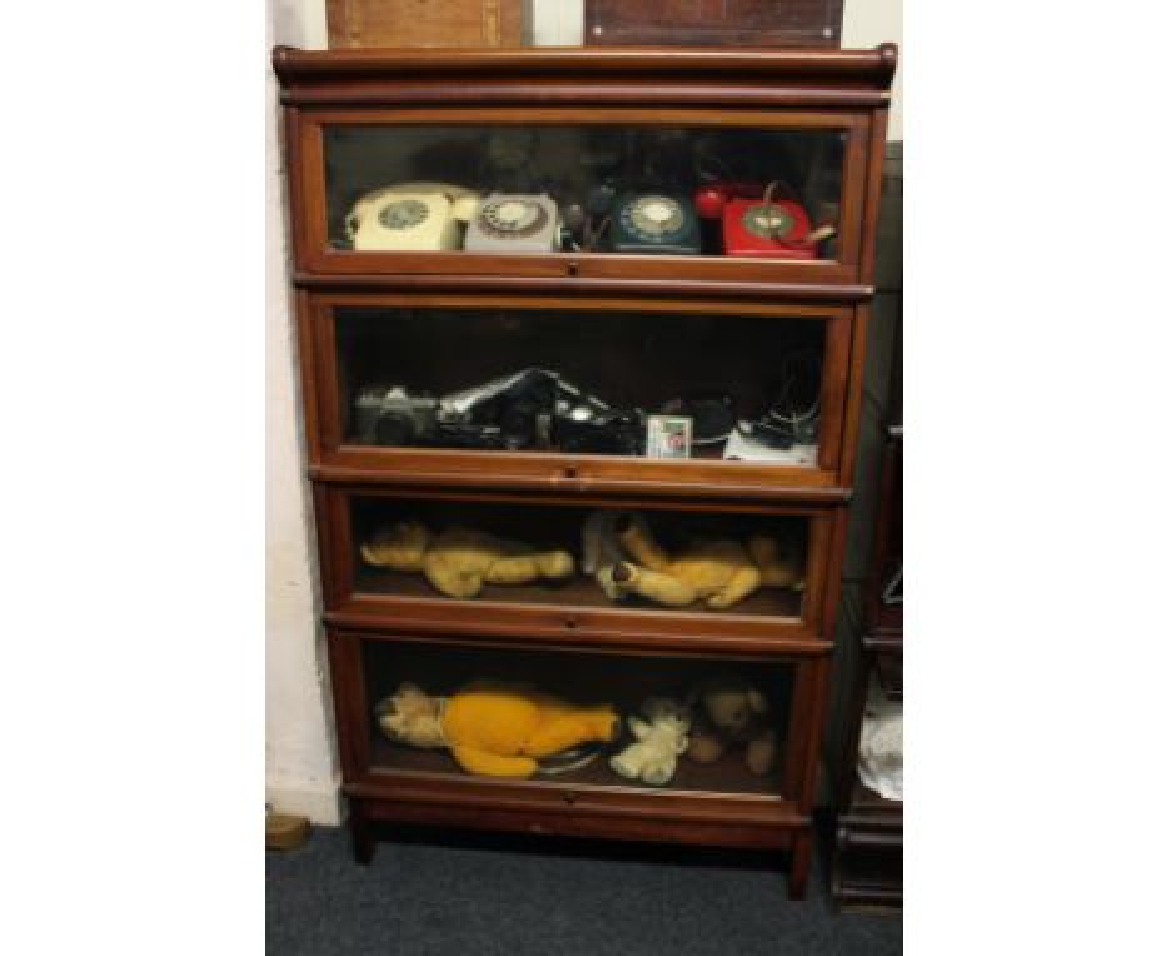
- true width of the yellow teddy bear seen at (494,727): 16 cm
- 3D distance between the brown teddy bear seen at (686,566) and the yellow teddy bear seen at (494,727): 44 cm
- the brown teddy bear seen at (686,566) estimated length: 36 cm
